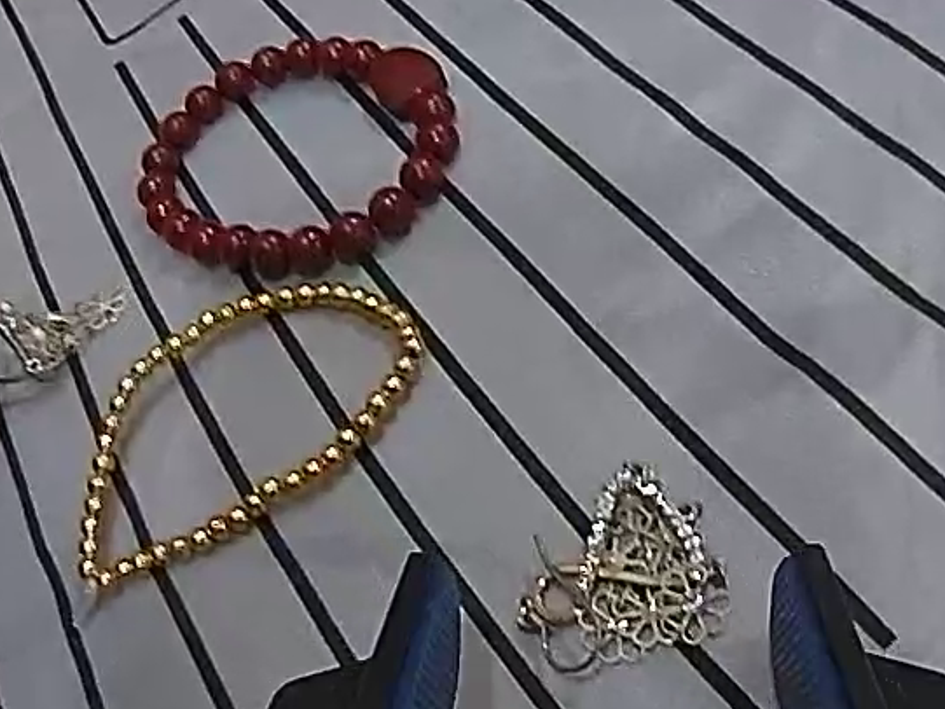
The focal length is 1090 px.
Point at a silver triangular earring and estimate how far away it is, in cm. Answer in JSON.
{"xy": [629, 577], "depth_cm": 13.6}
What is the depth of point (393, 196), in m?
0.176
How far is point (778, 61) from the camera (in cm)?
17.9
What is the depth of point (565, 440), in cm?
15.0
